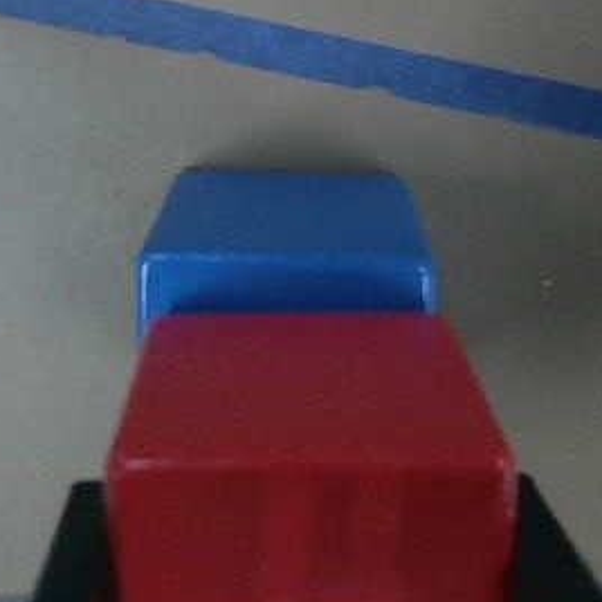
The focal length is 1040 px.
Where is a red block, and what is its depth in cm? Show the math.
Pixel: (313, 466)
Edge pixels: (108, 505), (515, 505)
Span in pixels = 515 − 108 = 407 px
Real span ≈ 5.0 cm
Depth = focal length × real span ÷ span in pixels = 1040 × 5.0 ÷ 407 = 12.8 cm
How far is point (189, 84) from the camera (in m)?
0.215
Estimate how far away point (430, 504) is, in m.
0.127
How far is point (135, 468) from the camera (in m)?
0.128
